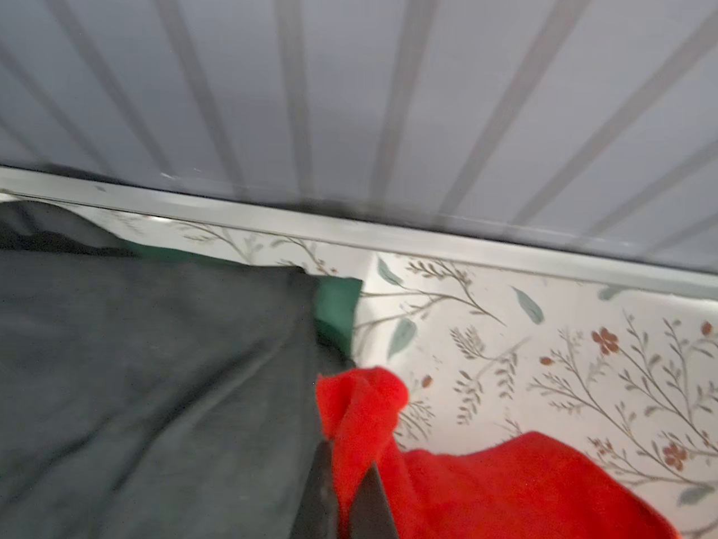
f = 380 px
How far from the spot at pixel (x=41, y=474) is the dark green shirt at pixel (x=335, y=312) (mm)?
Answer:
173 millimeters.
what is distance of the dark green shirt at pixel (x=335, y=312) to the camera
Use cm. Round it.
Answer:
24 centimeters.
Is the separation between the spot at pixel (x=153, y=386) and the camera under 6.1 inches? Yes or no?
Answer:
No.
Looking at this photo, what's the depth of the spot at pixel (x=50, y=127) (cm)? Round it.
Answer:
26 centimeters.
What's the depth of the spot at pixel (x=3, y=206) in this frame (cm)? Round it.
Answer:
24 centimeters.
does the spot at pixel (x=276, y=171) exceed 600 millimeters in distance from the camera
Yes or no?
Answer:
No.
